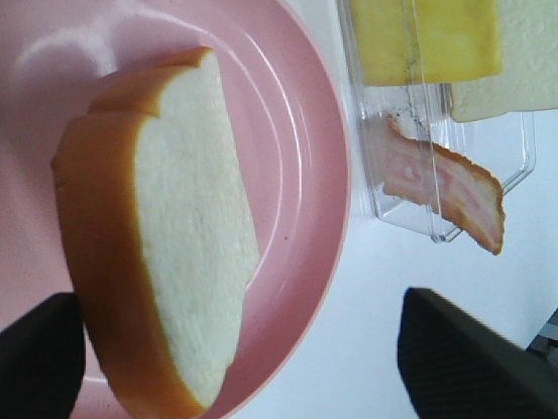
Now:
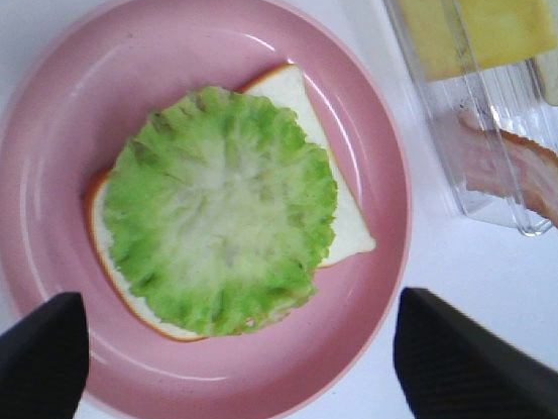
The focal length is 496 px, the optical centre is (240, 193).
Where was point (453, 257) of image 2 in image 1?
[363, 256]
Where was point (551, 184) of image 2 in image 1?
[477, 200]
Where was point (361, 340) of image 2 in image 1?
[290, 340]
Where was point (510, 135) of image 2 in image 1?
[442, 149]
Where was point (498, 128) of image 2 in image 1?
[432, 141]
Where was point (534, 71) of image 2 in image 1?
[447, 89]
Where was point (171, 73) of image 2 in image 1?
[124, 36]
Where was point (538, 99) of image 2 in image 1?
[444, 114]
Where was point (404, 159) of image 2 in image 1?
[348, 161]
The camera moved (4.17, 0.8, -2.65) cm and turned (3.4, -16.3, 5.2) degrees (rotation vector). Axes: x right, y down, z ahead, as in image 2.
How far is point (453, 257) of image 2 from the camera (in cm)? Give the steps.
In image 1: (363, 256)
Lens distortion: small
Without the rotation = (363, 256) rotated by (-3.4, 16.3, -5.2) degrees = (539, 276)
Disparity in x = 539 − 453 = 86 px
Pixels from centre = 539 − 240 = 299 px
Depth = (focal length × move right − pixels from centre × move ahead) / disparity = (496 × 4.17 − 299 × (-2.65)) / 86 = (2068.32 − (-792.35)) / 86 = 2860.67 / 86 = 33.3 cm
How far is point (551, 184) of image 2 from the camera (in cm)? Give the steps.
In image 1: (477, 200)
Lens distortion: small
Without the rotation = (477, 200) rotated by (-3.4, 16.3, -5.2) degrees = (686, 201)
Disparity in x = 686 − 551 = 135 px
Pixels from centre = 686 − 240 = 446 px
Depth = (focal length × move right − pixels from centre × move ahead) / disparity = (496 × 4.17 − 446 × (-2.65)) / 135 = (2068.32 − (-1181.9)) / 135 = 3250.22 / 135 = 24.1 cm
